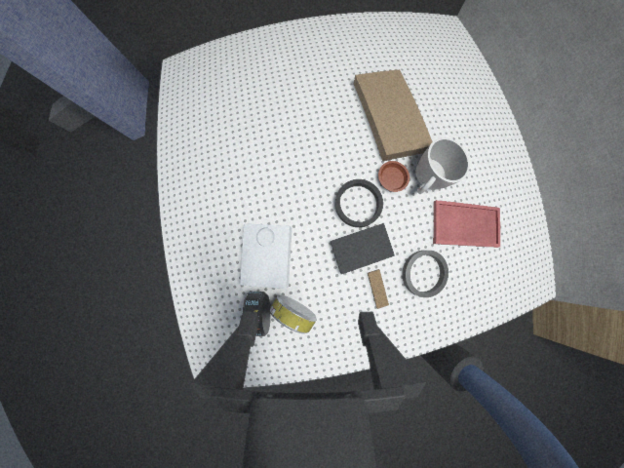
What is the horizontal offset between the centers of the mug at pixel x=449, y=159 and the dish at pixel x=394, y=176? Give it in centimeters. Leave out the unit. 9
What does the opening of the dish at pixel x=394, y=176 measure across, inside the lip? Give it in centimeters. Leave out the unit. 6
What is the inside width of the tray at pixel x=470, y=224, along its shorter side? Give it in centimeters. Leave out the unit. 8
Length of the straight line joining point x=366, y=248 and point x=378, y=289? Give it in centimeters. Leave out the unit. 9
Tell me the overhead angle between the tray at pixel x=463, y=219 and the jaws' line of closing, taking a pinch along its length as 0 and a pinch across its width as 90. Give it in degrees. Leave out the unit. 4
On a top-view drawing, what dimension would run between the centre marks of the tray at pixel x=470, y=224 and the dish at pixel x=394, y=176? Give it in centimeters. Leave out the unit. 20
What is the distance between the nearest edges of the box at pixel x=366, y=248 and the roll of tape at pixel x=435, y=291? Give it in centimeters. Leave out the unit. 3
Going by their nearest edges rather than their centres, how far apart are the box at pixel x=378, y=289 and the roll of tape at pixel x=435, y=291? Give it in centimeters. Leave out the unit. 4
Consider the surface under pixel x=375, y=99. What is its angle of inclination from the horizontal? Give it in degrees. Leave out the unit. 0
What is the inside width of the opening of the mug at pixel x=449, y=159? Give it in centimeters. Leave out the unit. 8
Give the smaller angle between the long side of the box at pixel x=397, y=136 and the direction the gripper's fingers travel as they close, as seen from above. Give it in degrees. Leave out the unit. 76
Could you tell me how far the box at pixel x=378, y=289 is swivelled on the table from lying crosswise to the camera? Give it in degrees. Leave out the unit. 74
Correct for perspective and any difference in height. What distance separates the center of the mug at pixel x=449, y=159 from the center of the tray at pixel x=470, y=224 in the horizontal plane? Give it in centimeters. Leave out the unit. 14
